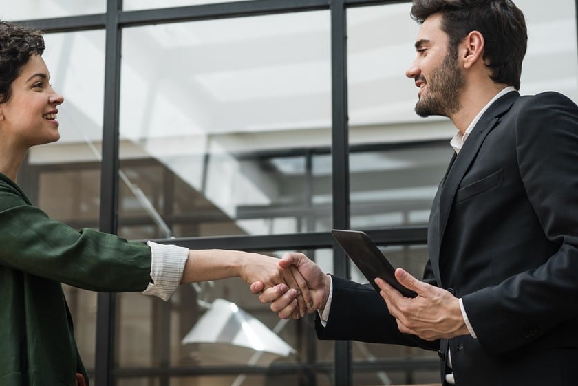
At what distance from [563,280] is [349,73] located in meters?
2.30

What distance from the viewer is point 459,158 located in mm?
2674

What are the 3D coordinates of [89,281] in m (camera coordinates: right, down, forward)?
(-0.51, 0.23, 2.62)

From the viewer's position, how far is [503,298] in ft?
7.56

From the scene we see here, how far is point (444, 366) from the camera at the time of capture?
268 centimetres

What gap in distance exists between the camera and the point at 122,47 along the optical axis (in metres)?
4.64

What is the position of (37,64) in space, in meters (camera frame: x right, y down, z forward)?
(-0.76, -0.39, 3.04)

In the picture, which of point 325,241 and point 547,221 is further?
point 325,241

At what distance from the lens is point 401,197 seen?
4321 millimetres

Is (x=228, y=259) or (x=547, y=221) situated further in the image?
(x=228, y=259)

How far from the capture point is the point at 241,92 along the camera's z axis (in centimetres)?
454

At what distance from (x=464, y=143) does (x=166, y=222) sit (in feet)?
6.80

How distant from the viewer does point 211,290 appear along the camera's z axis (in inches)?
177

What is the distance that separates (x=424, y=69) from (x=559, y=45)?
1474mm

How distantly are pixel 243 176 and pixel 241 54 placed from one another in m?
0.56

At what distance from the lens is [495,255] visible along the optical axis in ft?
8.11

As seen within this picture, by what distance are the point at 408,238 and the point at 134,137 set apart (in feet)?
4.34

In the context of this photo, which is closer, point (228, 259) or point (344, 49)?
point (228, 259)

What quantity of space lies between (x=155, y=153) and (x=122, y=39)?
559 millimetres

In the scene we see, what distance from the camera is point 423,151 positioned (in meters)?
4.36

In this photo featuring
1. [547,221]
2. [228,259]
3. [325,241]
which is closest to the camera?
[547,221]

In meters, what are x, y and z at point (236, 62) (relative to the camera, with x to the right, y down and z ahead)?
(-0.24, -0.58, 4.56)

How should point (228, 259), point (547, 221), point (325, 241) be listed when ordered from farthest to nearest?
1. point (325, 241)
2. point (228, 259)
3. point (547, 221)
